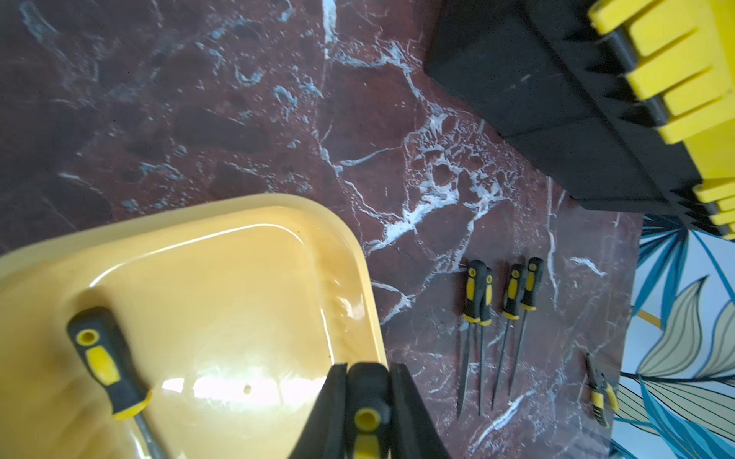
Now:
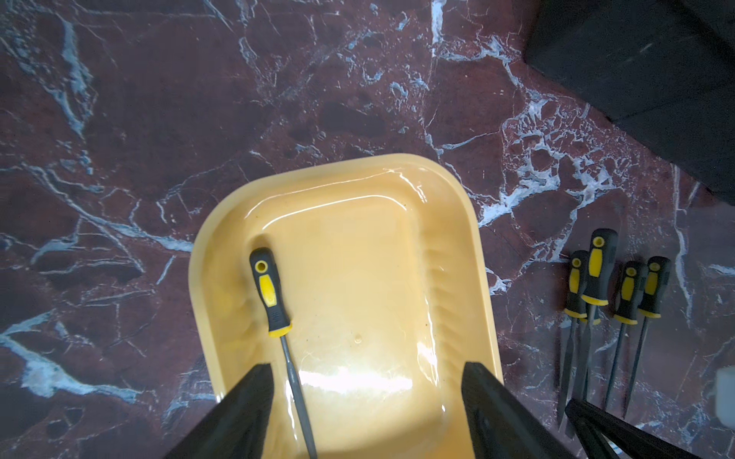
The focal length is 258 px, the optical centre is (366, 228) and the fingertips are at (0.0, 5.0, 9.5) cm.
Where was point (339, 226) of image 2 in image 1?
[214, 264]
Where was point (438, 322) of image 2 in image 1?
[341, 352]
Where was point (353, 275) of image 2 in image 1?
[237, 319]
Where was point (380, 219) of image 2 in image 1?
[271, 250]
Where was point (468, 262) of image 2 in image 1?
[359, 299]
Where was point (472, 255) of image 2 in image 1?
[362, 292]
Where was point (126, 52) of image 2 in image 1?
out of view
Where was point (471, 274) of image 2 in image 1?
[362, 311]
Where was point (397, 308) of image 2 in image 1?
[294, 346]
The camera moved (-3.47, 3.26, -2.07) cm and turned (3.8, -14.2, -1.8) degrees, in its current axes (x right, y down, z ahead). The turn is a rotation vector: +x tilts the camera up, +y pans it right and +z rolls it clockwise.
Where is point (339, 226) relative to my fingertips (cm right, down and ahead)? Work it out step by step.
In image 1: (214, 264)
Lens distortion: small
Corrected for the turn = (214, 264) rotated by (-3.8, 14.2, 1.8) degrees = (288, 274)
Shift in x = 288 - 339 = -51 px
Pixels from centre = 288 - 366 = -78 px
Depth = (focal length · move right - pixels from centre · move ahead) / shift = (258 · (-3.47) - (-78) · (-2.07)) / (-51) = (-895.26 - 161.46) / (-51) = -1056.72 / (-51) = 20.7 cm
Right of the camera = (x - centre x) · depth / focal length = (339 - 366) · 20.7 / 258 = -2.2 cm
Down from the camera = (y - centre y) · depth / focal length = (226 - 228) · 20.7 / 258 = -0.2 cm
From the fingertips = (right, down, depth) - fingertips = (-2.2, -0.2, 20.7) - (0.0, 5.0, 9.5) = (-2.2, -5.2, 11.2) cm
Between the fingers? no
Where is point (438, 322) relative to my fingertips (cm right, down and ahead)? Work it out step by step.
In image 1: (341, 352)
Lens distortion: small
Corrected for the turn = (341, 352) rotated by (-3.8, 14.2, 1.8) degrees = (401, 375)
Shift in y = 375 - 322 = 53 px
Pixels from centre = 375 - 228 = 147 px
Depth = (focal length · move down - pixels from centre · move ahead) / shift = (258 · 3.26 - 147 · (-2.07)) / 53 = (841.08 - (-304.29)) / 53 = 1145.37 / 53 = 21.6 cm
Right of the camera ≈ 6.0 cm
Down from the camera ≈ 7.4 cm
From the fingertips = (right, down, depth) - fingertips = (6.0, 7.4, 21.6) - (0.0, 5.0, 9.5) = (6.0, 2.4, 12.1) cm
Between the fingers? no
